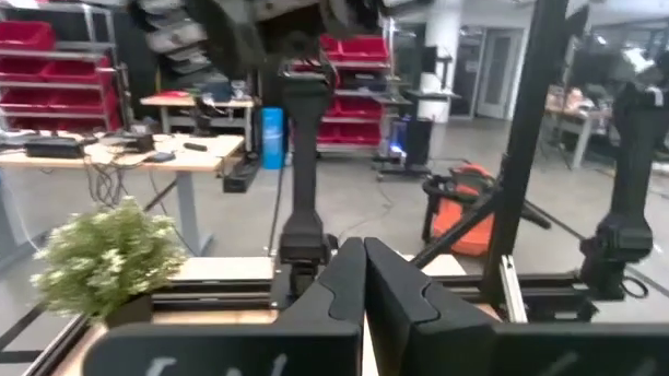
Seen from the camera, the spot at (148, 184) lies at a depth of 311.1 cm.
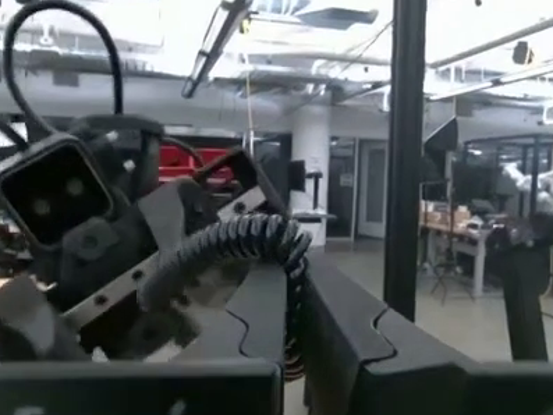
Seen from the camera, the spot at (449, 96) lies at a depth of 505.4 cm.
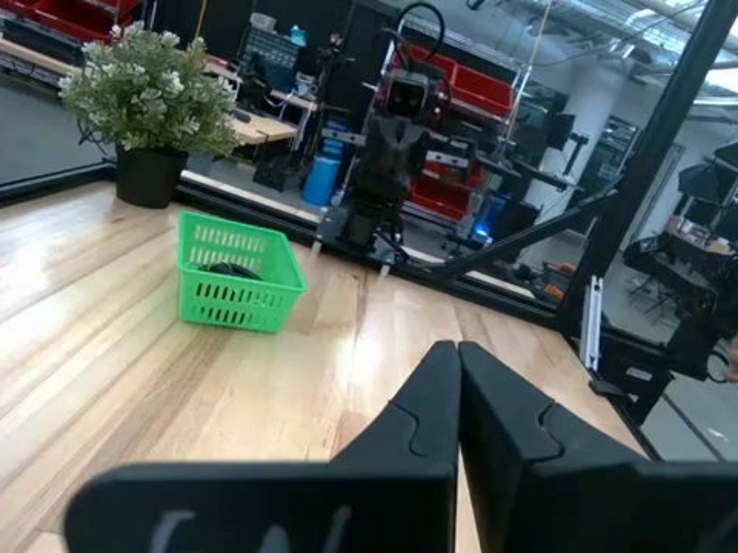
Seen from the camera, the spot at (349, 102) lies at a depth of 463.2 cm.
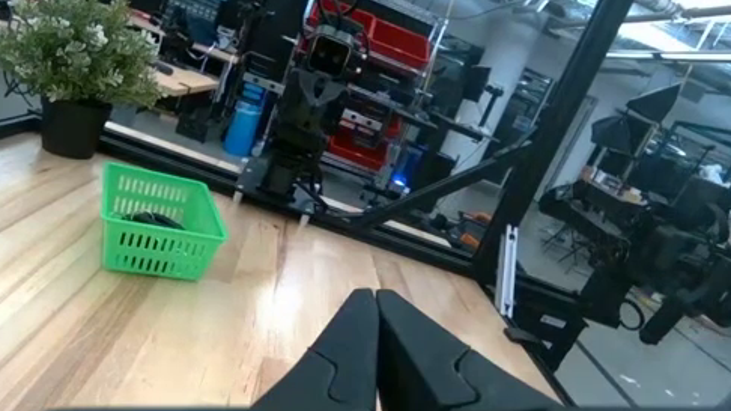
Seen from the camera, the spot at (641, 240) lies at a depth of 84.8 cm.
